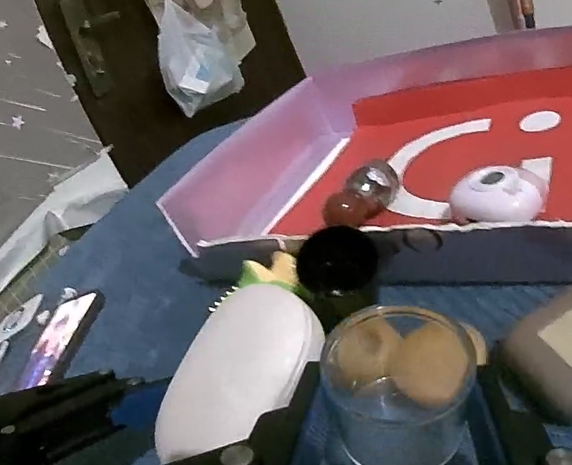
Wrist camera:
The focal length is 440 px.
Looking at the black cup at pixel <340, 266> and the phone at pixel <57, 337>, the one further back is the phone.
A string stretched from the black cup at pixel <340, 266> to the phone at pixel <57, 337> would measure 300 mm.
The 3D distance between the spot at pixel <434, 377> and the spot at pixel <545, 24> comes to 1256 mm.
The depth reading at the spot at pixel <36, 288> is 538 mm.
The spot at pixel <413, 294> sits 206 mm from the camera.
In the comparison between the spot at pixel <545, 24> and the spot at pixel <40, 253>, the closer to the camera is the spot at pixel <40, 253>.
